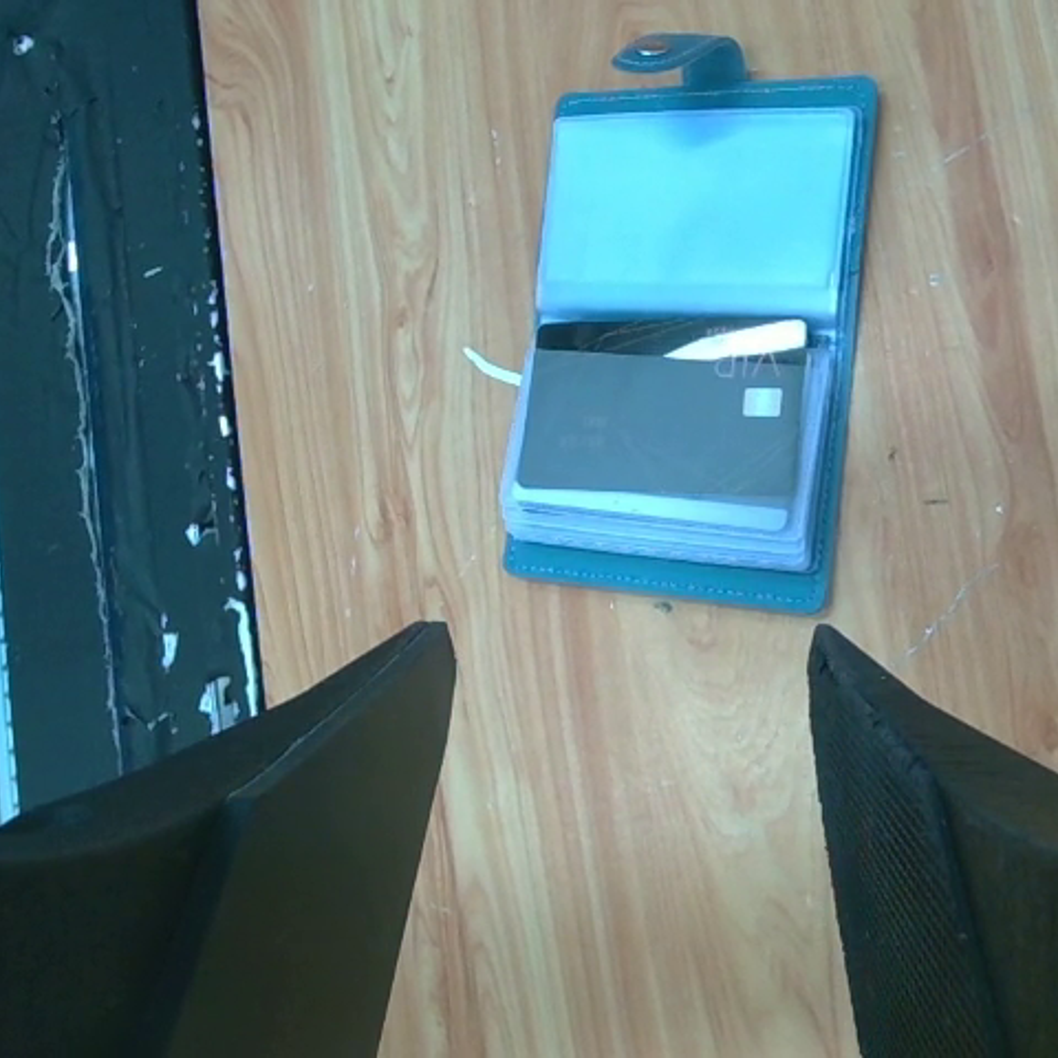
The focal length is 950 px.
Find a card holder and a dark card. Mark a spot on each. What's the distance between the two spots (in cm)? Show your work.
Card holder: pixel (715, 166), depth ≈ 28.5 cm
Dark card: pixel (649, 424), depth ≈ 28.4 cm
Gap across the image ≈ 8.1 cm
Depth gap = 28.5 − 28.4 = 0.1 cm
Total distance = √(gap across the image² + depth gap²) = √(8.1² + 0.1²) = 8.1 cm
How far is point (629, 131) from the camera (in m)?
0.295
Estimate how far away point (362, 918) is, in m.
0.107
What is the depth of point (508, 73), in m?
0.323
